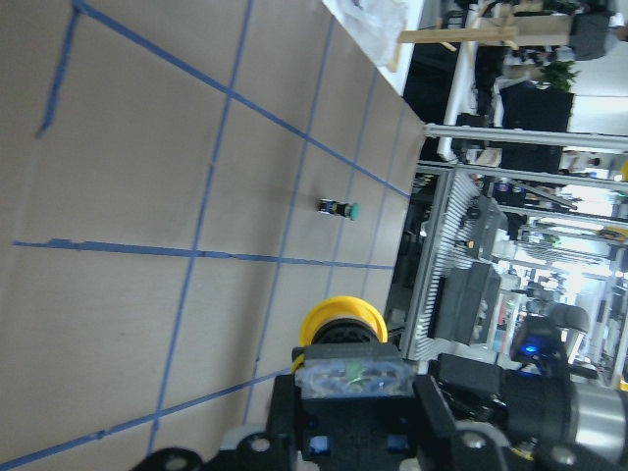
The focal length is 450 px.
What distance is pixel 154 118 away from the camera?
0.56m

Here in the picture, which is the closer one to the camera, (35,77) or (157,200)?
(35,77)

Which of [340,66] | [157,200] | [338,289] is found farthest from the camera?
[338,289]

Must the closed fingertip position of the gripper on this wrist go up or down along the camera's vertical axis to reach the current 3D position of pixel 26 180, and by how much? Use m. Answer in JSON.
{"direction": "up", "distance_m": 0.113}

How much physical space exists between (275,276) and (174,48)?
17.56 inches

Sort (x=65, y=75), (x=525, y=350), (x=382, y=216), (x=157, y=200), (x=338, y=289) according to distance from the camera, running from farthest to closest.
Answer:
1. (x=382, y=216)
2. (x=338, y=289)
3. (x=157, y=200)
4. (x=65, y=75)
5. (x=525, y=350)

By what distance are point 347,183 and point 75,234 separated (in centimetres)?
68.4

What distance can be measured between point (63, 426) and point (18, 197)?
0.893ft

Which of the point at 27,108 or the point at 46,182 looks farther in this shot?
the point at 46,182

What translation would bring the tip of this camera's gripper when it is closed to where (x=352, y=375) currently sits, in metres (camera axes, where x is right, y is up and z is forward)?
(-0.002, 0.016, -0.023)

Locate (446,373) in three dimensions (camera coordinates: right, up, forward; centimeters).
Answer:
(11.6, -12.1, 40.4)

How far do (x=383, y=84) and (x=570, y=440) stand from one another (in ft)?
3.12

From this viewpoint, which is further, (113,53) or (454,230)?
(454,230)

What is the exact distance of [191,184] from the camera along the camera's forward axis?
0.63 meters

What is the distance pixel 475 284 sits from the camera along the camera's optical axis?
220.2 cm

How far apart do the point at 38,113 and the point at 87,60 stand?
78mm

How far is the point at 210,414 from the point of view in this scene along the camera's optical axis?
0.77 m

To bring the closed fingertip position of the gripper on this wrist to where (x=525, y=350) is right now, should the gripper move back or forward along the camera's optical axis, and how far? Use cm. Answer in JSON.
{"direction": "forward", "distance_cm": 26.6}

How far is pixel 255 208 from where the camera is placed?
0.78 m

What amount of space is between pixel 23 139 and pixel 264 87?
390 millimetres

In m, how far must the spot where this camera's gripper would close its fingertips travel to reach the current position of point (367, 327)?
0.03

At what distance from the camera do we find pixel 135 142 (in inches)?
21.32

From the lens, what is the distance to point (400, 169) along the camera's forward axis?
1393 millimetres

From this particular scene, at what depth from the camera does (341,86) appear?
96.2 centimetres

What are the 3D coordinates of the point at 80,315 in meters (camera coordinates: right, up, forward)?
(-0.269, -0.089, 0.519)

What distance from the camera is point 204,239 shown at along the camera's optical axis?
26.73 inches

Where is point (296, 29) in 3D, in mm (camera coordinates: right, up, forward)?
(-34, 356, 780)
